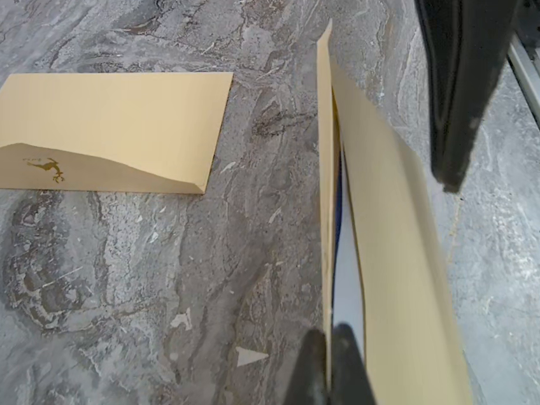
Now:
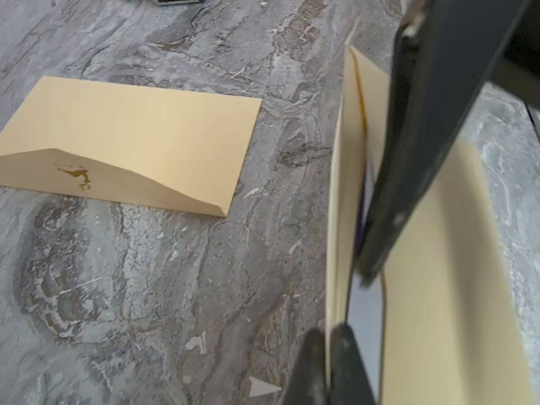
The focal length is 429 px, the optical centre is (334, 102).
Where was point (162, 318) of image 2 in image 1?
[146, 300]
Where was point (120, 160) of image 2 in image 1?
[94, 149]
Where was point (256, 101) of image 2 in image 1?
[228, 75]
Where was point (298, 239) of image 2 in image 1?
[278, 208]
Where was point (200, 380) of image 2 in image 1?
[187, 355]
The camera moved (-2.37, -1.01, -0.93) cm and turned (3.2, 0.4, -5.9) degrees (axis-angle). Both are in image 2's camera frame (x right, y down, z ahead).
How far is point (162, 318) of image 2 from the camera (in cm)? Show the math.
In image 1: (146, 300)
Lens distortion: small, but non-square pixels can throw off triangulation
Depth: about 27.7 cm
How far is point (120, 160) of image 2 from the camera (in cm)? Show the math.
In image 1: (94, 149)
Lens distortion: small
Corrected for the turn = (94, 149) rotated by (-3.2, -0.4, 5.9) degrees = (84, 148)
Disparity in x = 84 - 120 = -36 px
Pixels from centre = 84 - 334 = -250 px
Depth = (focal length * move right - pixels from centre * move ahead) / disparity = (429 * (-2.37) - (-250) * (-0.93)) / (-36) = (-1016.73 - 232.5) / (-36) = -1249.23 / (-36) = 34.7 cm
